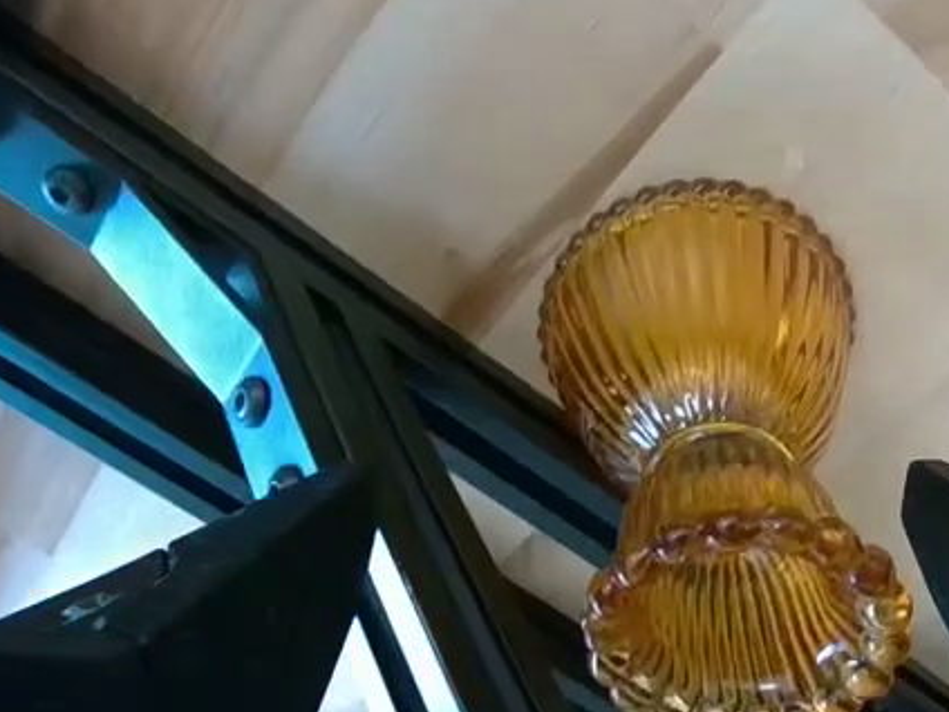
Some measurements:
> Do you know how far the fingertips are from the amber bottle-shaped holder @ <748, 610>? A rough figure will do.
Around 1 in.
